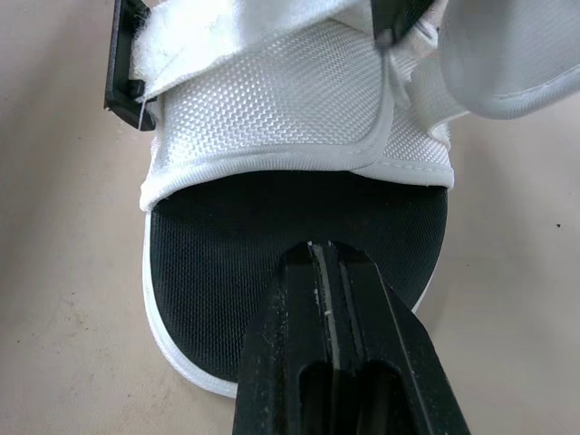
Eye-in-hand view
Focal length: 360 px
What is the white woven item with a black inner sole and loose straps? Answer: An open-toed sandal
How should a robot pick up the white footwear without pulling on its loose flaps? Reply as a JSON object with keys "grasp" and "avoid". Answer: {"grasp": "pinch the edge of the sole firmly", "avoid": "pulling on the loose straps or the black buckle"}
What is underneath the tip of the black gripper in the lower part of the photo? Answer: The black insole of the shoe
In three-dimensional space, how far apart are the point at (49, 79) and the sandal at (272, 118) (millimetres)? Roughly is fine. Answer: Around 113 mm.
